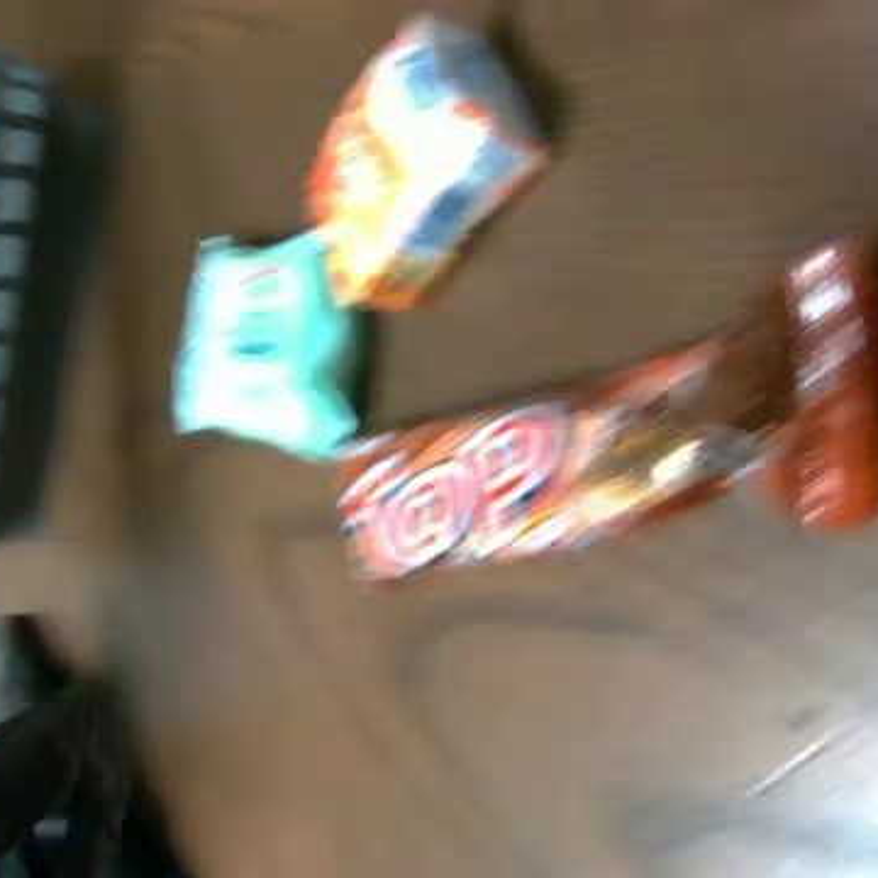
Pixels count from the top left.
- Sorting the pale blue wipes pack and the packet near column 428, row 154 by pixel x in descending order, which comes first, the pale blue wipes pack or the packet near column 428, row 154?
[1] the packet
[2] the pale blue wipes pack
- [1] the packet
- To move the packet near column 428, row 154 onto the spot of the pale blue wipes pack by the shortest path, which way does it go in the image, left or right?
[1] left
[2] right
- [1] left
